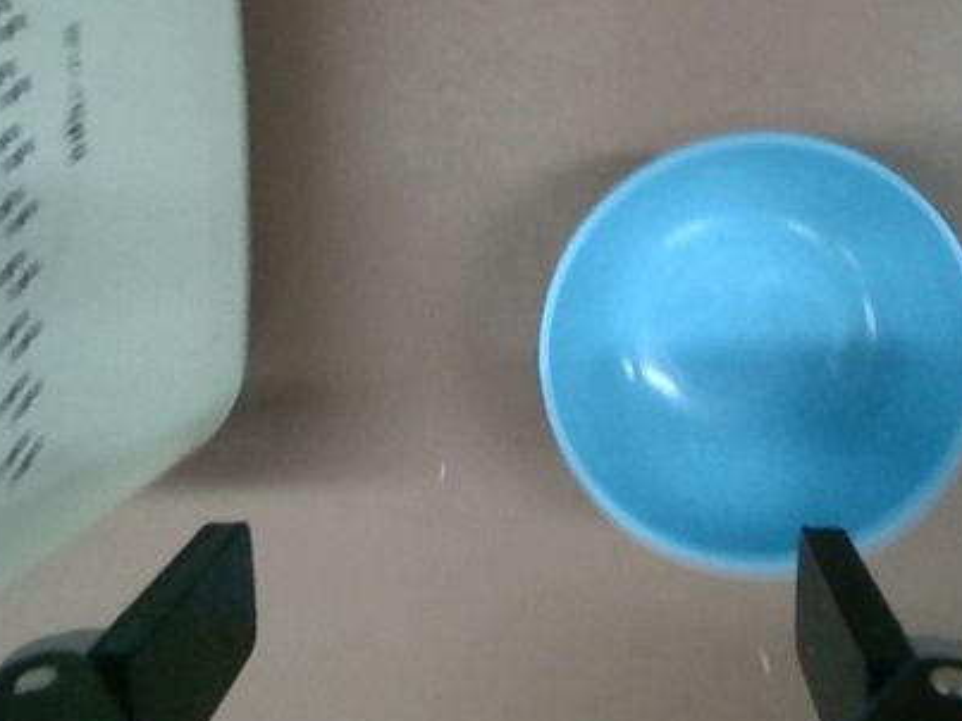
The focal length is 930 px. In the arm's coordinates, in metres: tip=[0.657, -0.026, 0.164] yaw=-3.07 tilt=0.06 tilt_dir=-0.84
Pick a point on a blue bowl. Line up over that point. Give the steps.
Blue bowl: pixel (762, 340)
Spot straight below the gripper: (562, 425)
Error right in the picture ≈ 0.065 m
Error up in the picture ≈ 0.018 m
Picture right, in the arm's axes = (cos(yaw), sin(yaw)) = (cos(-3.07), sin(-3.07)) = (-0.997, -0.072)
Picture up, in the arm's axes = (-sin(yaw), cos(yaw)) = (0.072, -0.997)
Move = error right · picture right + error up · picture up = 0.065 · (-0.997, -0.072) + 0.018 · (0.072, -0.997) = (-0.064, -0.023) m
Target = tip + move = (0.657, -0.026) + (-0.064, -0.023) = (0.593, -0.049) m
Distance to move = √((-0.064)² + (-0.023)²) = 0.068 m
Lined up before the move (within 0.02 m)? 0.068 ≥ 0.02, so no
